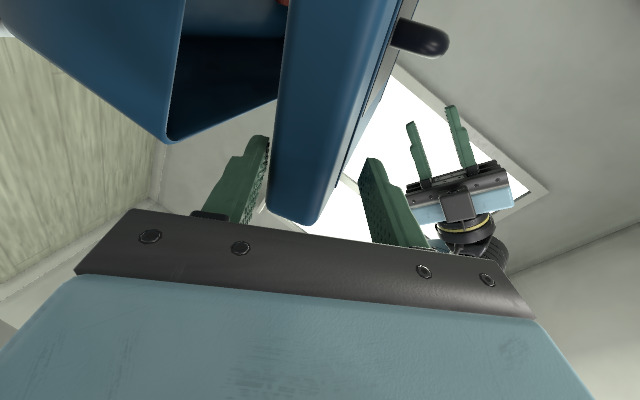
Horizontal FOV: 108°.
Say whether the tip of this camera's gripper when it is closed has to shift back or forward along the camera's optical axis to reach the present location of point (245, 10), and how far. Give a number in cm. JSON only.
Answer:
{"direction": "forward", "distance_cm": 14.9}

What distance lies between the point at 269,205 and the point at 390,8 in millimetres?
110

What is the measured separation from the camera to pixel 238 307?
0.047m

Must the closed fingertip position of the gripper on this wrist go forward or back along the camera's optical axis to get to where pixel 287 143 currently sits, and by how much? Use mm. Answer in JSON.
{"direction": "back", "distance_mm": 35}

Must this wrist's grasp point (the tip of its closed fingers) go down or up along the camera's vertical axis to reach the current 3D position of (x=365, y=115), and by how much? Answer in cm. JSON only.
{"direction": "up", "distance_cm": 4.5}

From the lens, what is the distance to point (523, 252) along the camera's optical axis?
1.361 m

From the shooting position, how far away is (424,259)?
71mm

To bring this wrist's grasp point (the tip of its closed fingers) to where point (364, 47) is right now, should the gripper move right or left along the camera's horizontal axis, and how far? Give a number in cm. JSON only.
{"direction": "right", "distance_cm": 1.9}

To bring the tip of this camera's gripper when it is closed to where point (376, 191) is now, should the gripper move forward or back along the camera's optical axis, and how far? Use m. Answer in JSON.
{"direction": "back", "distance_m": 0.028}

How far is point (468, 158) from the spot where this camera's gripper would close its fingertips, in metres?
0.220

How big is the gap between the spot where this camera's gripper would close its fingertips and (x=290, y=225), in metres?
1.662

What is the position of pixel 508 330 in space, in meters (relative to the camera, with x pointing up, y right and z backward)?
(-0.032, 0.046, -0.057)

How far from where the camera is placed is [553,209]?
3.899ft

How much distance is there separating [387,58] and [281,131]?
119 millimetres

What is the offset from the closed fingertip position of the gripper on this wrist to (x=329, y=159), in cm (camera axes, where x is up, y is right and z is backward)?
(-0.5, 0.7, 3.6)

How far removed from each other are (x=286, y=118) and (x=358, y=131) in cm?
9.4

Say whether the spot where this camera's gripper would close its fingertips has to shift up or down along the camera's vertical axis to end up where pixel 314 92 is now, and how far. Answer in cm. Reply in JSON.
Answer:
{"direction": "up", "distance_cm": 2.0}

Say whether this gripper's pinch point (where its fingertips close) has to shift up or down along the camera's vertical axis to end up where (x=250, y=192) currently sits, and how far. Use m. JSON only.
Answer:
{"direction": "down", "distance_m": 0.022}

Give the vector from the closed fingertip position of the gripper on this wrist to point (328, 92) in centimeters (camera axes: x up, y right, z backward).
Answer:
(1.9, 0.6, 5.4)

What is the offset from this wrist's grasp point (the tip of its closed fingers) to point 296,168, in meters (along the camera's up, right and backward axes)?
(-0.009, -0.010, 0.029)
